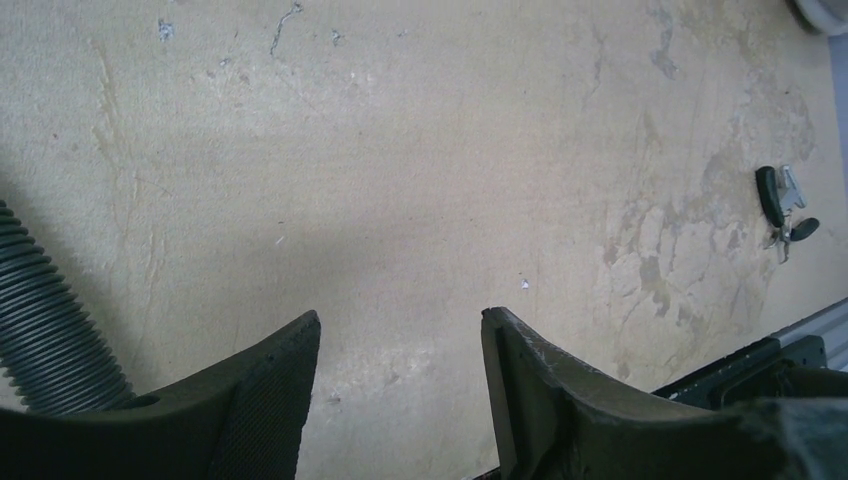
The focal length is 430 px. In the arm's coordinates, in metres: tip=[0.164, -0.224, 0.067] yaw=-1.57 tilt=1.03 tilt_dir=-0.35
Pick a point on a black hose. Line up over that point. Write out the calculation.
Black hose: at (60, 364)
Spot straight below the gripper: (350, 309)
Offset right in the image ≈ -0.098 m
Offset up in the image ≈ -0.013 m
Image right, in the arm's axes = (cos(yaw), sin(yaw)) = (cos(-1.57), sin(-1.57)) = (0.001, -1.000)
Image up, in the arm's axes = (-sin(yaw), cos(yaw)) = (1.000, 0.001)
Move = offset right × image right + offset up × image up = -0.098 × (0.001, -1.000) + (-0.013) × (1.000, 0.001) = (-0.013, 0.098) m
Goal = tip + move = (0.164, -0.224) + (-0.013, 0.098) = (0.151, -0.126) m
Distance to move = √((-0.013)² + 0.098²) = 0.099 m
Lined up before the move (within 0.02 m)? 0.099 ≥ 0.02, so no
